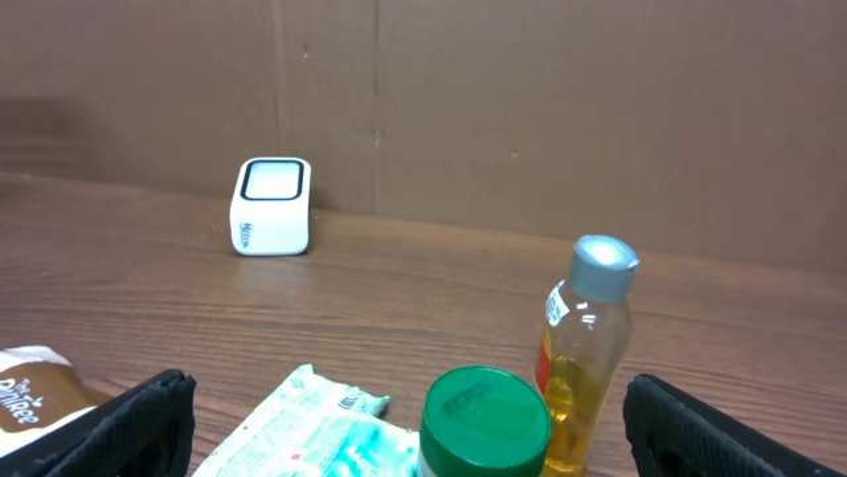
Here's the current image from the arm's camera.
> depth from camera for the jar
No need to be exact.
~207 millimeters.
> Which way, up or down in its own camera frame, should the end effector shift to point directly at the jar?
Down.
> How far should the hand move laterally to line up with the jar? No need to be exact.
Right by 30 millimeters.
